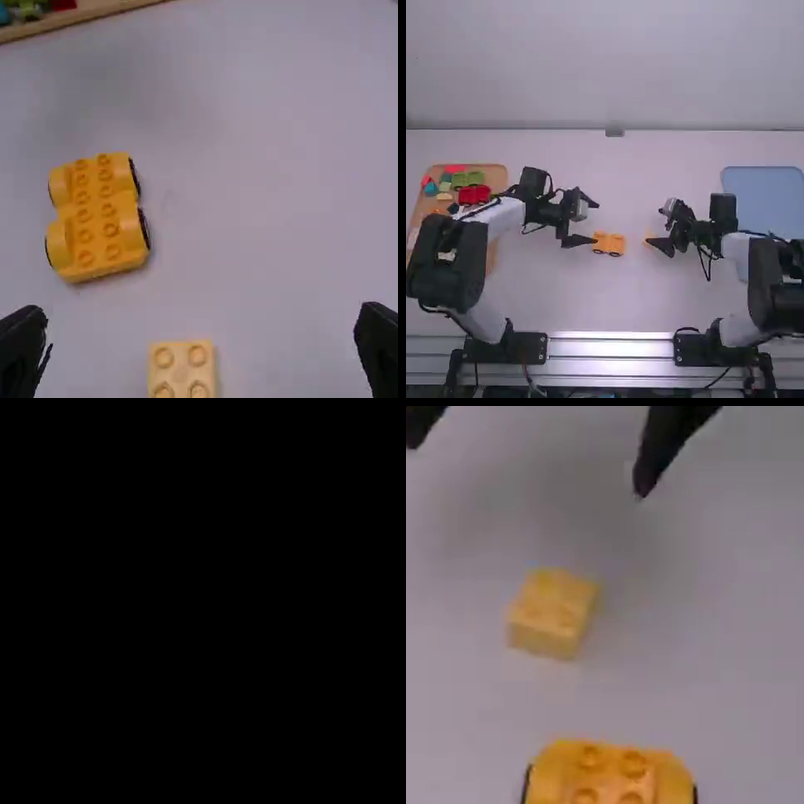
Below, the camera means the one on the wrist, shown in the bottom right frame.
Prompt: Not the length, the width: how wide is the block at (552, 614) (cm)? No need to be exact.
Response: Roughly 4 centimetres.

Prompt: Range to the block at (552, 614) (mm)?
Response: 271 millimetres from the camera.

